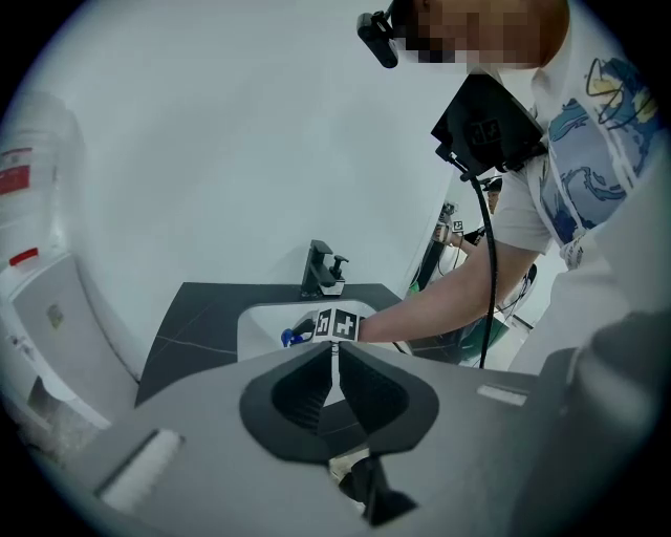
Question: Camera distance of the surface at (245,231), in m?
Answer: 0.424m

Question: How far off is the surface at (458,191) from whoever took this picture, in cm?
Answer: 115.0cm

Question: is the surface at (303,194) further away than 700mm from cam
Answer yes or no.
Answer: no

